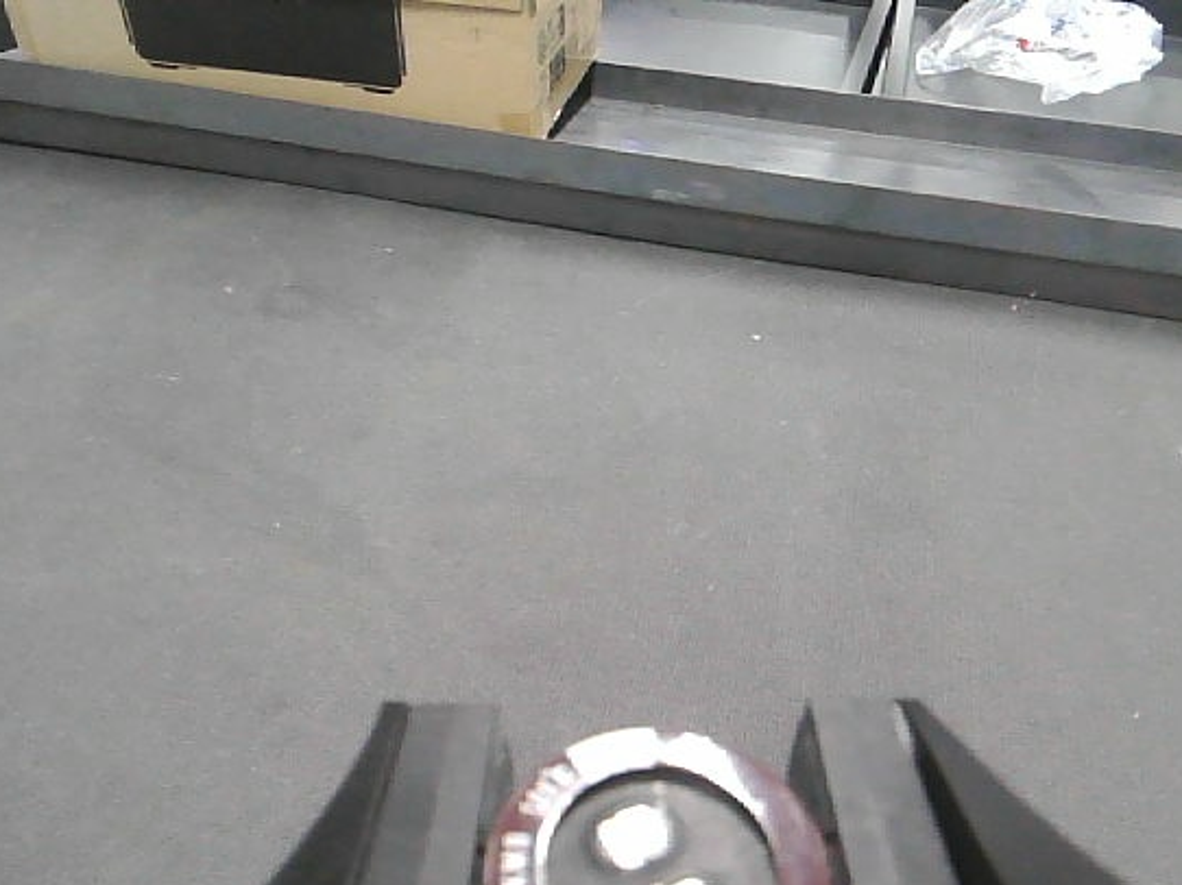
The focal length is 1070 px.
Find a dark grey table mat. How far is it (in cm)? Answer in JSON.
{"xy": [609, 437], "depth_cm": 71.5}
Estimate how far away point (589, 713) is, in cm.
54.5
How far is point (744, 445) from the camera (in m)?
0.716
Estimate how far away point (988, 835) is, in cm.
8.9
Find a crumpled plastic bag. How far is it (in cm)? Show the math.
Pixel: (1041, 40)
Edges: (917, 52), (1161, 52)
Apparent size = 1161 - 917 = 244 px
Real size: about 32.1 cm
Distance = focal length * real size / apparent size = 1070 * 32.1 / 244 = 140.8 cm
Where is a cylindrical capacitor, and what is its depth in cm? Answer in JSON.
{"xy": [655, 883], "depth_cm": 8.9}
